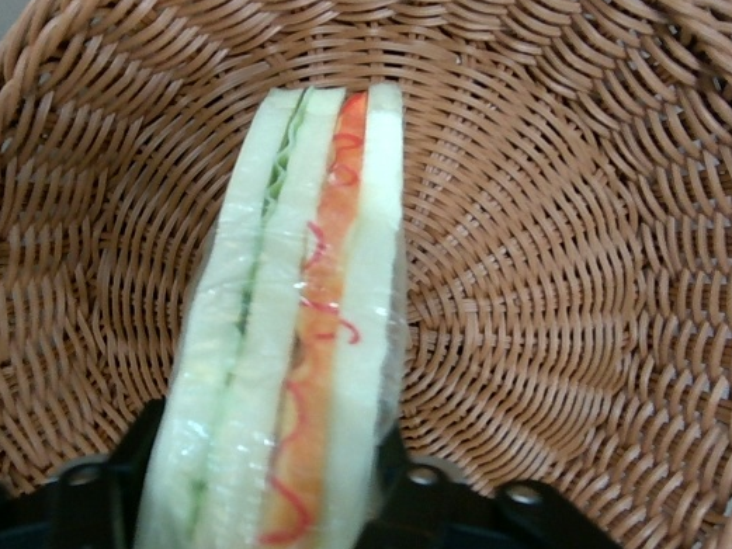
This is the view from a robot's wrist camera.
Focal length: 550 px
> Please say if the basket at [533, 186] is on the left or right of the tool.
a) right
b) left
a
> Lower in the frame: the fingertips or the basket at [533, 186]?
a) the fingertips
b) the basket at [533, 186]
a
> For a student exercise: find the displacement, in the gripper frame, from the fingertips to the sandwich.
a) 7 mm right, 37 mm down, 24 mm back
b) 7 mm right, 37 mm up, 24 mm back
b
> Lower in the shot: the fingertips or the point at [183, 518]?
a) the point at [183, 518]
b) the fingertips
a
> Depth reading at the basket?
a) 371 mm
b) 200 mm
b
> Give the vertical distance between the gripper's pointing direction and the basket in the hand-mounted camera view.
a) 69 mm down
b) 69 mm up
b
